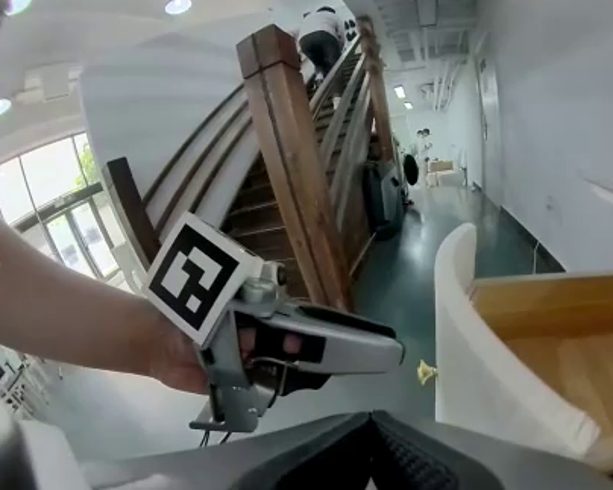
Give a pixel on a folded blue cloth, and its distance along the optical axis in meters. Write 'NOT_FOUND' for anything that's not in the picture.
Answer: NOT_FOUND
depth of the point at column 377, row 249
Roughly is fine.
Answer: roughly 2.0 m
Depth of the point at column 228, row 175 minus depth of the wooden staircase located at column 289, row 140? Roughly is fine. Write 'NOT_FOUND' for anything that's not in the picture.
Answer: roughly 1.7 m
